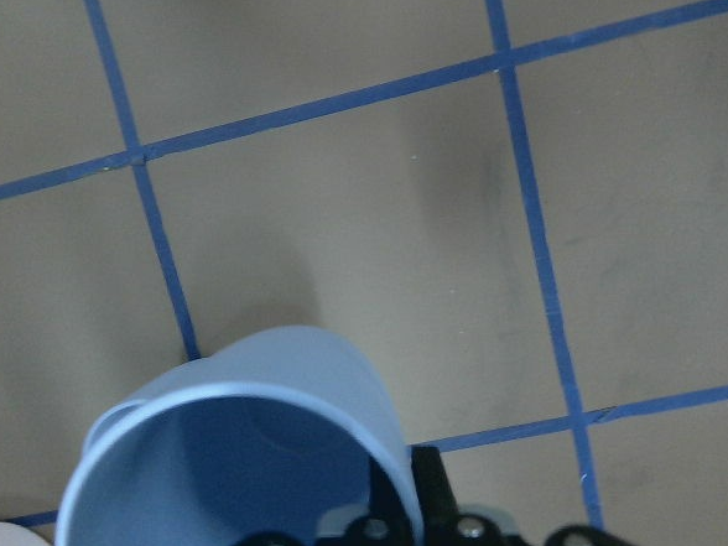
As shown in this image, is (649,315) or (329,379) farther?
(649,315)

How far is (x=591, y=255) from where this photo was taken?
36.4 cm

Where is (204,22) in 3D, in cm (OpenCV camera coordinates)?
(-9.9, -15.6, 35.8)

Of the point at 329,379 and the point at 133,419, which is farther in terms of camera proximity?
the point at 329,379

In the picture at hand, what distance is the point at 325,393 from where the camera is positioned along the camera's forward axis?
0.157 meters

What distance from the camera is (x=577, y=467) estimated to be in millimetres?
389

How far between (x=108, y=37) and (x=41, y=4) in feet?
0.158

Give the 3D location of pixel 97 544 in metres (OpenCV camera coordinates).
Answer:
(-0.062, 0.063, 0.133)

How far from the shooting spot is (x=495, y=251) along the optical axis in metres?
0.368

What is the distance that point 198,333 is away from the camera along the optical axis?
39.4 cm

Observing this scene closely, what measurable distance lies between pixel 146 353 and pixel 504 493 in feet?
0.872

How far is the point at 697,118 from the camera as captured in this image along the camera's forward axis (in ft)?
1.128

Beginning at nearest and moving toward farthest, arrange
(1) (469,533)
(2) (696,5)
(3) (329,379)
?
(1) (469,533) → (3) (329,379) → (2) (696,5)

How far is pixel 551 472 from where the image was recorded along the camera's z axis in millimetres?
392

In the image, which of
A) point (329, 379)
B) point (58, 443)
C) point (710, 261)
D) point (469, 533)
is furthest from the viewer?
point (58, 443)

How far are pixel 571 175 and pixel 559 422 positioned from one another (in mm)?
163

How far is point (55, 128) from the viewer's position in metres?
0.377

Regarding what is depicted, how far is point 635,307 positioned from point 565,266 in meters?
0.052

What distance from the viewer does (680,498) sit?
387 mm

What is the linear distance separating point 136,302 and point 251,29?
19.5 centimetres

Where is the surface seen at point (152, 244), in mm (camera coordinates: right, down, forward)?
(-141, -19, 386)

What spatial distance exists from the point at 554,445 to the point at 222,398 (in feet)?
0.868

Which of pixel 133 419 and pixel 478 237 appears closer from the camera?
pixel 133 419
